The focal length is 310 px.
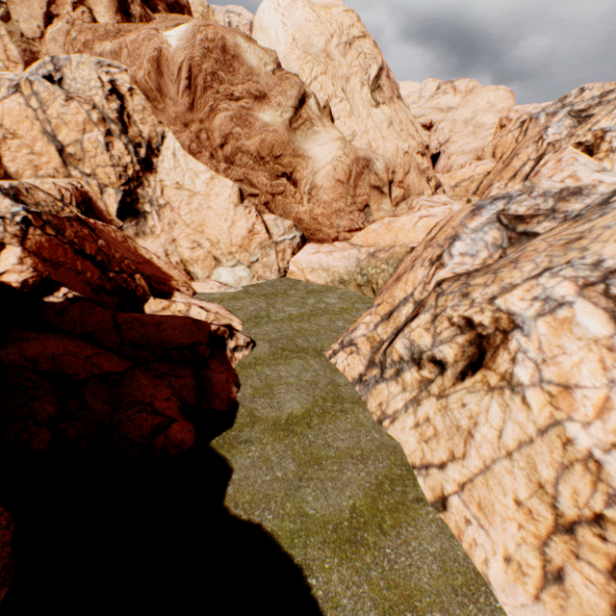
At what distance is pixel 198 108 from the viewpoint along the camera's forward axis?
18.6 meters

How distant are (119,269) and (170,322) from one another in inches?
154

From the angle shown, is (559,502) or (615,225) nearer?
(559,502)

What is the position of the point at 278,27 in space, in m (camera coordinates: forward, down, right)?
(25.83, -23.53, -2.46)

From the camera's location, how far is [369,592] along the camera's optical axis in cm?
533

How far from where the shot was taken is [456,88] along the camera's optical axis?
7112 cm

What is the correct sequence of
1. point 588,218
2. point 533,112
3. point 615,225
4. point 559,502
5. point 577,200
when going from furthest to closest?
point 533,112 > point 577,200 > point 588,218 > point 615,225 > point 559,502

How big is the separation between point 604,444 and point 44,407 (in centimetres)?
1084

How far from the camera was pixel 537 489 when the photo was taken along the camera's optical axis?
17.7 feet

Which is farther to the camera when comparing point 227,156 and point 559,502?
point 227,156

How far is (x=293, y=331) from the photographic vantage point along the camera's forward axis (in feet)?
45.0

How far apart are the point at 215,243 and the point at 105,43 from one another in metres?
15.0

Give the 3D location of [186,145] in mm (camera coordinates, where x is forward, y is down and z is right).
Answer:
(19547, -10293, -7727)

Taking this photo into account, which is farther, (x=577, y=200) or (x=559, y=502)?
(x=577, y=200)

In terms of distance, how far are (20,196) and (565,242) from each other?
1592 centimetres

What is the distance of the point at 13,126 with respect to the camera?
16.3 metres

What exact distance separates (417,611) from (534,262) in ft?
23.3

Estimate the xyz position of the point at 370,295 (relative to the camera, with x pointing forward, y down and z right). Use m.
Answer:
(18.38, -0.78, 3.70)

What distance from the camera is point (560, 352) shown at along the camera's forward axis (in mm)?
5668

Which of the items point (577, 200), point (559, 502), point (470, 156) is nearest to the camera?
point (559, 502)

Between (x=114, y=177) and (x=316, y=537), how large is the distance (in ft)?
64.3

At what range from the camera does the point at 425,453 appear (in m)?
7.57

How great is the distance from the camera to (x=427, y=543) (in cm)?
614
